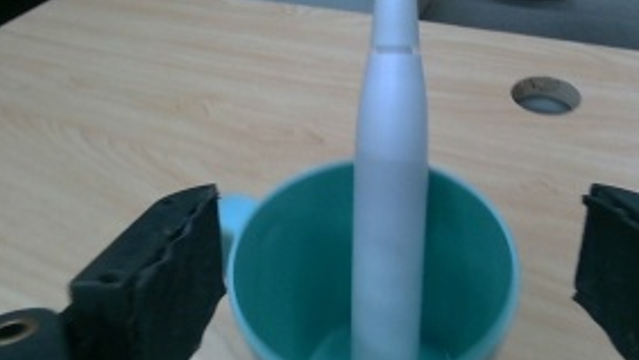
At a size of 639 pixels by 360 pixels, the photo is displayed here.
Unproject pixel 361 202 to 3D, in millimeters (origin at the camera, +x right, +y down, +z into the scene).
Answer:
(14, 7, 158)

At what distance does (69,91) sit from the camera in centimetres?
43.0

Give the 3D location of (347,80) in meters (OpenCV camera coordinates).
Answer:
(0.023, -0.080, 0.393)

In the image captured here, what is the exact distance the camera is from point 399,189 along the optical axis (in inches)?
5.98

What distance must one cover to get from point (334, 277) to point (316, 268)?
1.4 cm

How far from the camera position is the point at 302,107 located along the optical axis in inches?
14.72

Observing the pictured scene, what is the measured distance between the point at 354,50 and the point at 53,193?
25.4 centimetres

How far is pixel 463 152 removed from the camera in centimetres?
31.9

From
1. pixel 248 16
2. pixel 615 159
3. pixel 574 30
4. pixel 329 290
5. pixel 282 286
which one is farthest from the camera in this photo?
pixel 574 30

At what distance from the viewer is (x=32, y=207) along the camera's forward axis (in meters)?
0.332

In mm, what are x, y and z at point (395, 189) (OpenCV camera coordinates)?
(24, 3, 152)

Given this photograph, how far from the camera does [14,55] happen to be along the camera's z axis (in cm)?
49.2

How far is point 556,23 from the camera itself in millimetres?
1545

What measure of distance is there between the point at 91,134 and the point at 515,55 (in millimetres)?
339

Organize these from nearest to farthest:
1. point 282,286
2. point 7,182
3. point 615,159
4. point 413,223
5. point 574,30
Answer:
point 413,223
point 282,286
point 615,159
point 7,182
point 574,30

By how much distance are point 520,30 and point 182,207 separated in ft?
5.517

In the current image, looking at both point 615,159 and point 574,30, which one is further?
point 574,30

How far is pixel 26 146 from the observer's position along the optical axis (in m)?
0.383

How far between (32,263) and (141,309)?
0.274 meters

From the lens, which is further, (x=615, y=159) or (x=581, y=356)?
(x=615, y=159)

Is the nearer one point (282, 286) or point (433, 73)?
point (282, 286)

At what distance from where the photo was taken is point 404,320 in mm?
161
